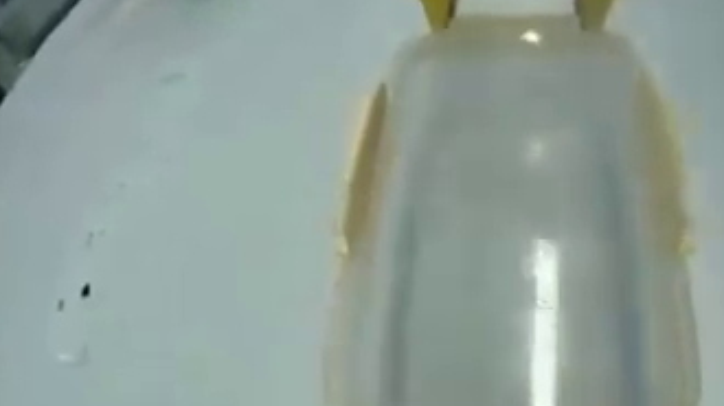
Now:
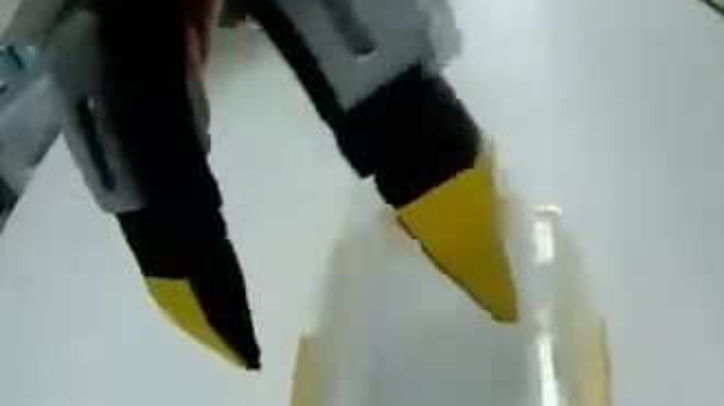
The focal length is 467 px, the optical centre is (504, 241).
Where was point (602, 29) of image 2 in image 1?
out of view
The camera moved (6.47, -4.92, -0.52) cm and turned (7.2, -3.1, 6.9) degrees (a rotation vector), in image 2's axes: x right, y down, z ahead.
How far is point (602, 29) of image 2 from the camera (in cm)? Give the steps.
Match in image 1: out of view, so can't triangulate
Estimated depth ≈ 39.1 cm
